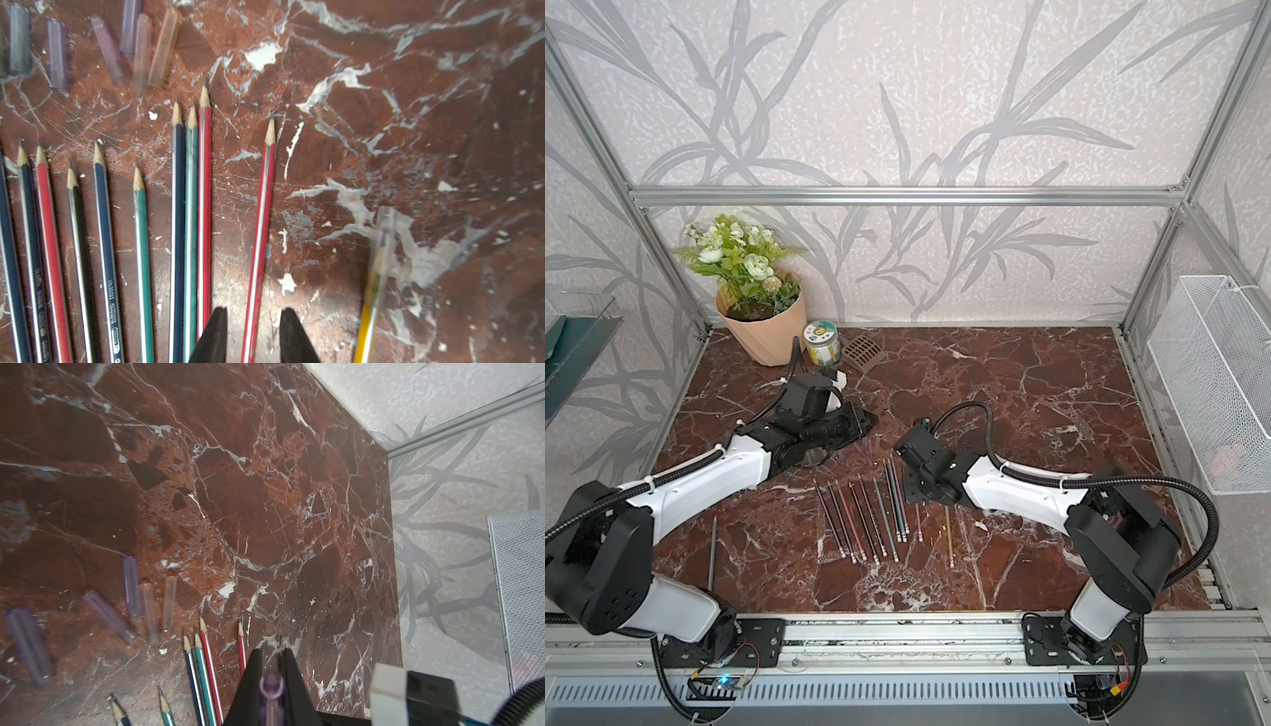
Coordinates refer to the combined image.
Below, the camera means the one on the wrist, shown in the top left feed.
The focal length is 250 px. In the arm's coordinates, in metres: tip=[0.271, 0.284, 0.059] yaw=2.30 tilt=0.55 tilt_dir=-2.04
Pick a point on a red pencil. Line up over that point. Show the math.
Red pencil: at (264, 220)
Spot straight below the gripper: (273, 274)
Offset right in the picture ≈ -0.005 m
Offset up in the picture ≈ 0.029 m
Picture right, in the arm's axes = (cos(yaw), sin(yaw)) = (cos(2.30), sin(2.30)) = (-0.666, 0.746)
Picture up, in the arm's axes = (-sin(yaw), cos(yaw)) = (-0.746, -0.666)
Move = offset right × picture right + offset up × picture up = -0.005 × (-0.666, 0.746) + 0.029 × (-0.746, -0.666) = (-0.018, -0.023) m
New position = tip + move = (0.271, 0.284) + (-0.018, -0.023) = (0.253, 0.261) m
Distance to move = √((-0.018)² + (-0.023)²) = 0.029 m
Lined up already (within 0.02 m)? 0.029 ≥ 0.02, so no
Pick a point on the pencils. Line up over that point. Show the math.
Pencils: at (144, 259)
Spot straight below the gripper: (273, 274)
Offset right in the picture ≈ -0.081 m
Offset up in the picture ≈ 0.004 m
Picture right, in the arm's axes = (cos(yaw), sin(yaw)) = (cos(2.30), sin(2.30)) = (-0.666, 0.746)
Picture up, in the arm's axes = (-sin(yaw), cos(yaw)) = (-0.746, -0.666)
Move = offset right × picture right + offset up × picture up = -0.081 × (-0.666, 0.746) + 0.004 × (-0.746, -0.666) = (0.051, -0.063) m
New position = tip + move = (0.271, 0.284) + (0.051, -0.063) = (0.322, 0.221) m
Distance to move = √(0.051² + (-0.063)²) = 0.081 m
Lined up already (within 0.02 m)? 0.081 ≥ 0.02, so no
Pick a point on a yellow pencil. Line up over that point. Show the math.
Yellow pencil: at (366, 321)
Spot straight below the gripper: (273, 274)
Offset right in the picture ≈ 0.049 m
Offset up in the picture ≈ -0.020 m
Picture right, in the arm's axes = (cos(yaw), sin(yaw)) = (cos(2.30), sin(2.30)) = (-0.666, 0.746)
Picture up, in the arm's axes = (-sin(yaw), cos(yaw)) = (-0.746, -0.666)
Move = offset right × picture right + offset up × picture up = 0.049 × (-0.666, 0.746) + (-0.020) × (-0.746, -0.666) = (-0.018, 0.050) m
New position = tip + move = (0.271, 0.284) + (-0.018, 0.050) = (0.253, 0.334) m
Distance to move = √((-0.018)² + 0.050²) = 0.053 m
Lined up already (within 0.02 m)? 0.053 ≥ 0.02, so no
